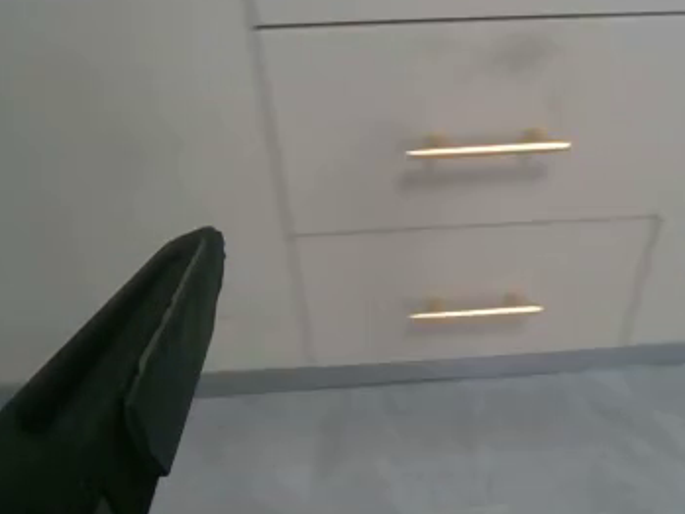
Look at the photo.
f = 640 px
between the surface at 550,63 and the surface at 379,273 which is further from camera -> the surface at 379,273
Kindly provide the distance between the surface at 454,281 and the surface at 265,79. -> ~28.5 centimetres
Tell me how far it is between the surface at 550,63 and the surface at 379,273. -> ~26.8 centimetres
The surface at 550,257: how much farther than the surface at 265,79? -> ~12.0 centimetres
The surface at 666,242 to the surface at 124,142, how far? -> ~53.8 centimetres
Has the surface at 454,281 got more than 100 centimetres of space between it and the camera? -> no
